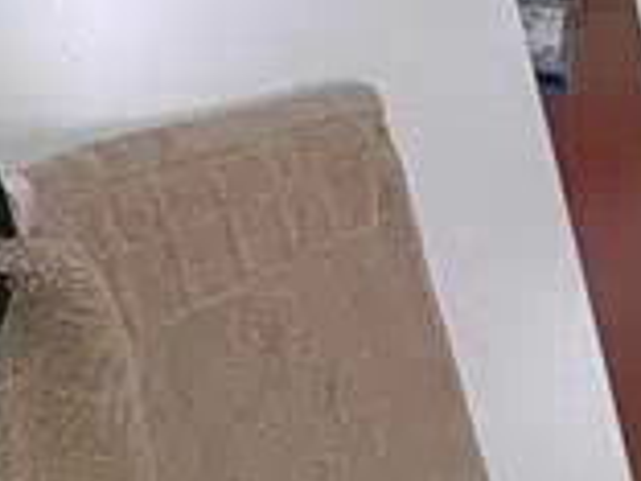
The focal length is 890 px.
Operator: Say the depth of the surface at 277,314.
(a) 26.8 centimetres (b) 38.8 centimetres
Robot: b
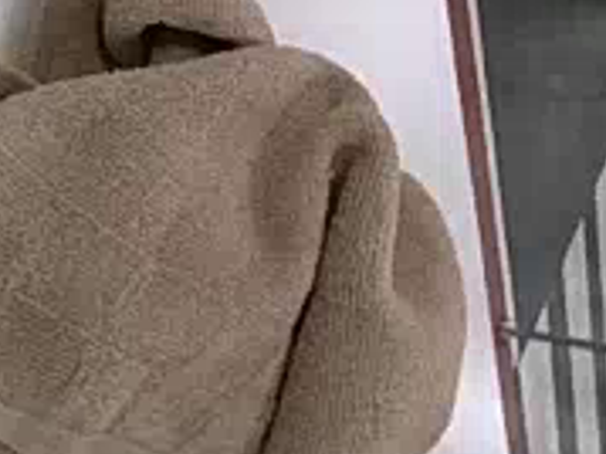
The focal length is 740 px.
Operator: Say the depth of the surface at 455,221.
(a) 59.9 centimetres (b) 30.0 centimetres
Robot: a
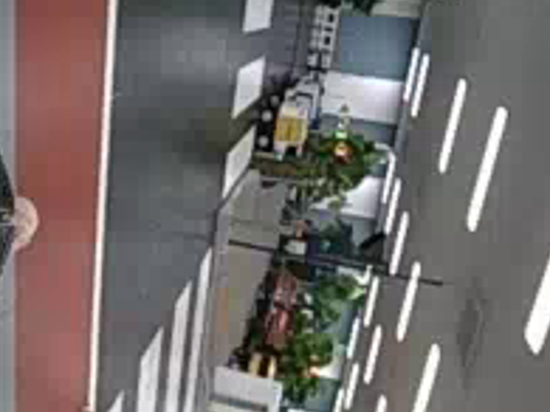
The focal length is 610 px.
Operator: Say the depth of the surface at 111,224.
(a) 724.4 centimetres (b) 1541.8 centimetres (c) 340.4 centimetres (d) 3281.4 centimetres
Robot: c
